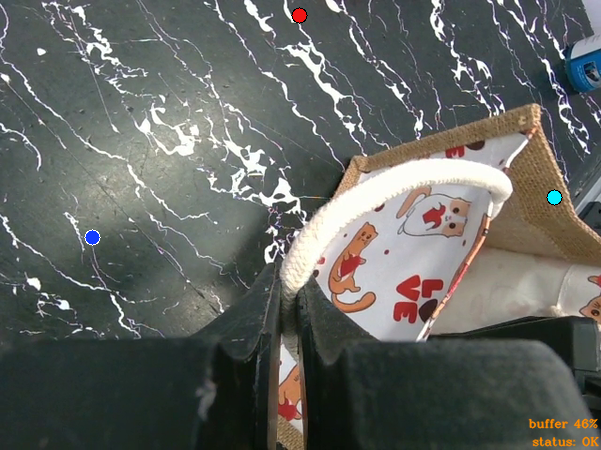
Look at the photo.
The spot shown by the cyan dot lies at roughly 197mm from the camera.
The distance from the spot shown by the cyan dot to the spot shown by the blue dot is 280mm.
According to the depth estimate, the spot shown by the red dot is 303mm from the camera.
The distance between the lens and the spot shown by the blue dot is 243mm.
